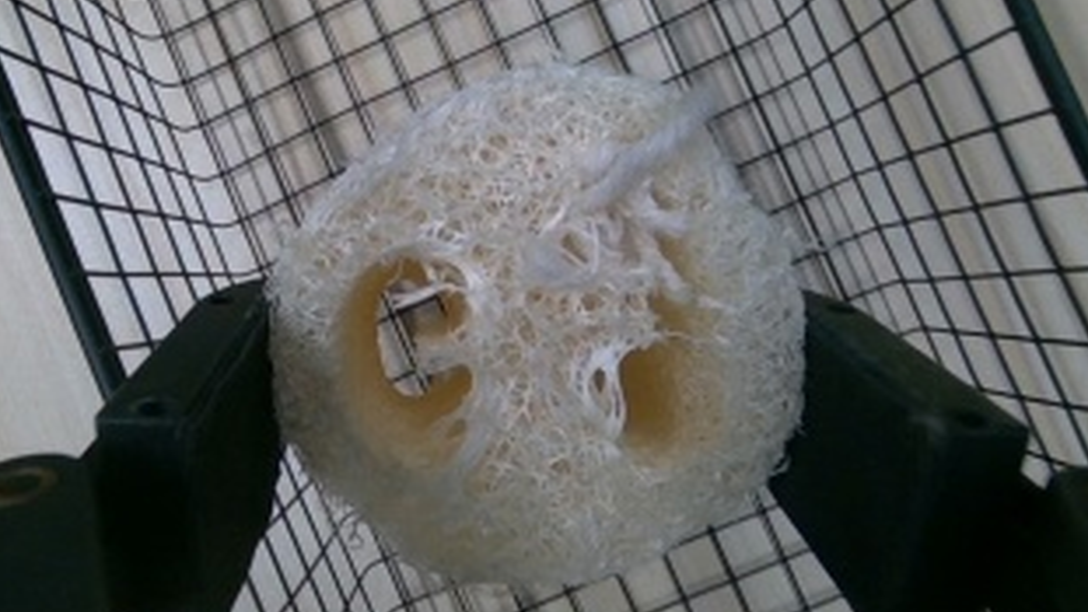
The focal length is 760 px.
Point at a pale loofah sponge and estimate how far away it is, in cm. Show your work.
Pixel: (537, 326)
Edges: (422, 113), (653, 557)
Span in the image = sqrt((653 - 422)^2 + (557 - 113)^2) = 500 px
Physical span: about 4.9 cm
Distance = focal length * physical span / span in the image = 760 * 4.9 / 500 = 7.4 cm
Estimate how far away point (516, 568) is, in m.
0.077
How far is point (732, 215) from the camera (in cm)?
7.1
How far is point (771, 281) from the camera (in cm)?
7.3
